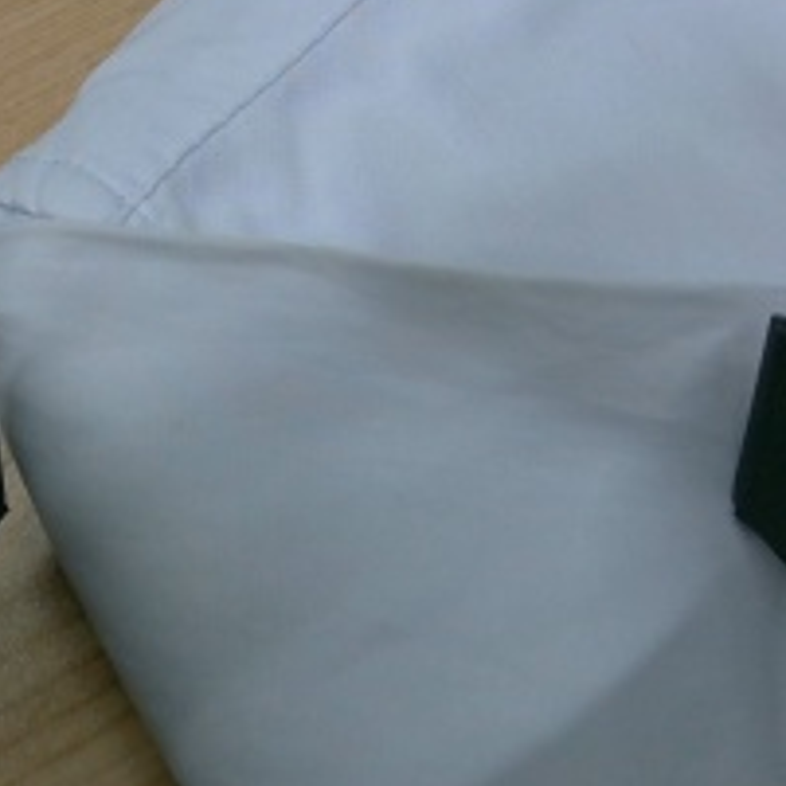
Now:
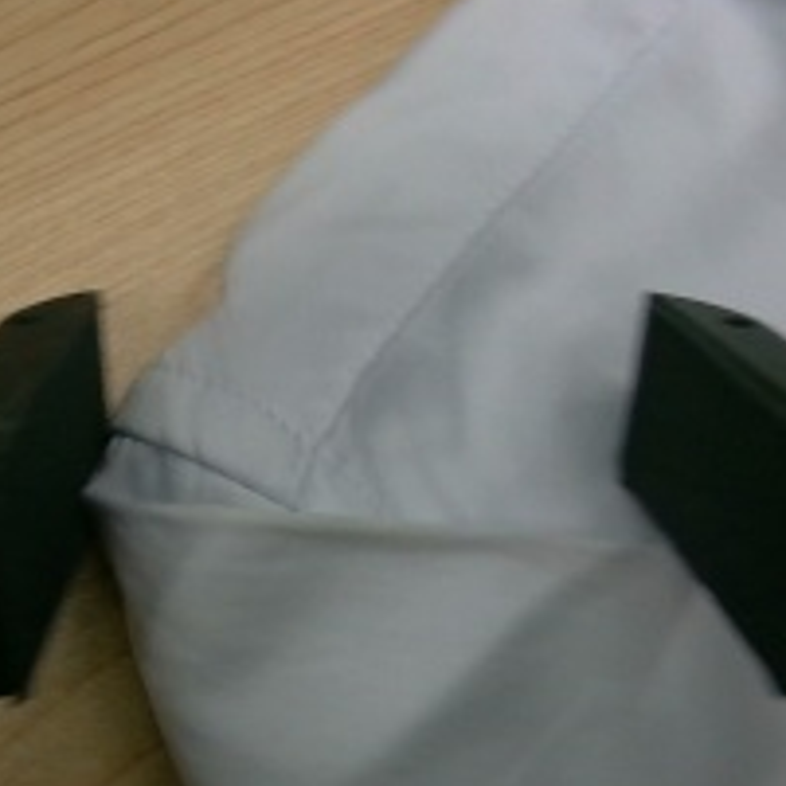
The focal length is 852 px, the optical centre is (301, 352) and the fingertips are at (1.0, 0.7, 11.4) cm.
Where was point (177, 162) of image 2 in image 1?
[76, 5]
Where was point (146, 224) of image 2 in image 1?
[46, 57]
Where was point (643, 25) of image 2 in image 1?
out of view
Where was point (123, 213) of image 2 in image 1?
[27, 49]
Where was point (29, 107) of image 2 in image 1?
out of view
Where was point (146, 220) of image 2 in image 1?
[46, 54]
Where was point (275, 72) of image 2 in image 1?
out of view
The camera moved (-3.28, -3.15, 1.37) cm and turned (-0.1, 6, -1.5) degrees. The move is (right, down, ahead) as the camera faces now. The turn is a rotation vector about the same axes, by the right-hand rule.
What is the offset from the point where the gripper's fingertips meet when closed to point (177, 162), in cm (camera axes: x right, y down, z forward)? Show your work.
Same point in image 1: (76, 5)
Lens distortion: small
With the camera's turn undone = (76, 5) rotated by (0.1, -6, 1.5) degrees = (-13, -16)
Parallax in x = -13 − 177 = -190 px
Pixels from centre = -13 − 301 = -314 px
Depth = (focal length × move right − pixels from centre × move ahead) ÷ parallax = (852 × (-3.28) − (-314) × 1.37) ÷ (-190) = (-2794.56 − (-430.18)) ÷ (-190) = -2364.38 ÷ (-190) = 12.4 cm
Right of the camera = (x − centre x) × depth ÷ focal length = (177 − 301) × 12.4 ÷ 852 = -1.8 cm
Down from the camera = (y − centre y) × depth ÷ focal length = (162 − 352) × 12.4 ÷ 852 = -2.8 cm
From the fingertips = (right, down, depth) − fingertips = (-1.8, -2.8, 12.4) − (1.0, 0.7, 11.4) = (-2.8, -3.5, 1.0) cm
Between the fingers? no
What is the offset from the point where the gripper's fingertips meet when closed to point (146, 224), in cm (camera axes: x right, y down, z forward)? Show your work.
Same point in image 1: (46, 57)
Lens distortion: small
With the camera's turn undone = (46, 57) rotated by (0.1, -6, 1.5) degrees = (-47, 36)
Parallax in x = -47 − 146 = -193 px
Pixels from centre = -47 − 301 = -348 px
Depth = (focal length × move right − pixels from centre × move ahead) ÷ parallax = (852 × (-3.28) − (-348) × 1.37) ÷ (-193) = (-2794.56 − (-476.76)) ÷ (-193) = -2317.8 ÷ (-193) = 12.0 cm
Right of the camera = (x − centre x) × depth ÷ focal length = (146 − 301) × 12.0 ÷ 852 = -2.2 cm
Down from the camera = (y − centre y) × depth ÷ focal length = (224 − 352) × 12.0 ÷ 852 = -1.8 cm
From the fingertips = (right, down, depth) − fingertips = (-2.2, -1.8, 12.0) − (1.0, 0.7, 11.4) = (-3.2, -2.5, 0.6) cm
Between the fingers? no
